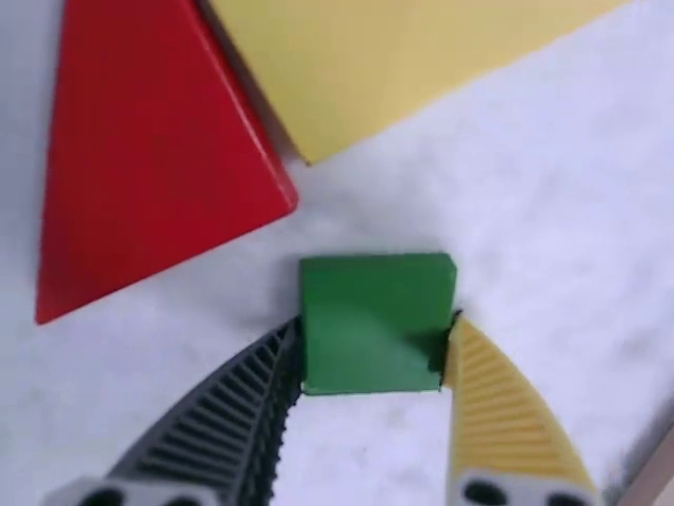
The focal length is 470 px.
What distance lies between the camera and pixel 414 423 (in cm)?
13.5

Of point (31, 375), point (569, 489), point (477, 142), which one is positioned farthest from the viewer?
point (31, 375)

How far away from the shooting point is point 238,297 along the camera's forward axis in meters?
0.118

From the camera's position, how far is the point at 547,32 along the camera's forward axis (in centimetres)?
8.3

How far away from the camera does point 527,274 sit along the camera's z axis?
0.114m

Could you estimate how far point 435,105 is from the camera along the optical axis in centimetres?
9.7

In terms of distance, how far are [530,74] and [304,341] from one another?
0.246ft

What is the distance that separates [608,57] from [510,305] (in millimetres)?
58

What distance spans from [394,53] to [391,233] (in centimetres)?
4.0

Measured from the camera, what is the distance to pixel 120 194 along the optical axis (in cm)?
9.7

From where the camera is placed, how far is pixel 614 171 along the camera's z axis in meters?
0.103

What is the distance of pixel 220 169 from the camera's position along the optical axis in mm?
94

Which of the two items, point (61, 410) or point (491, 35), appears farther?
point (61, 410)

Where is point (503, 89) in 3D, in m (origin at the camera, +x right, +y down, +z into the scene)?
(0.033, -0.033, 0.095)

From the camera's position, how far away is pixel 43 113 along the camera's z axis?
0.321ft

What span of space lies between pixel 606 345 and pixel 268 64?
107 millimetres

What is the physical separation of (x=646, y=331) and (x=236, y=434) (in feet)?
0.340

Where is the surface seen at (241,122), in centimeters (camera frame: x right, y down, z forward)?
(-1.8, -2.5, 9.0)

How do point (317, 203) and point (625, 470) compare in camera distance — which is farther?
point (625, 470)

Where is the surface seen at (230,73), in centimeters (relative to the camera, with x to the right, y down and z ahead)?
(-2.0, -3.4, 8.9)

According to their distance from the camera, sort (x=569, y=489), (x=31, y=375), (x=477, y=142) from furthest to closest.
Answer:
(x=31, y=375), (x=477, y=142), (x=569, y=489)

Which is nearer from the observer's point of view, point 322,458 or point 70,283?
point 70,283

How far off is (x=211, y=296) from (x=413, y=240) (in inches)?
2.02
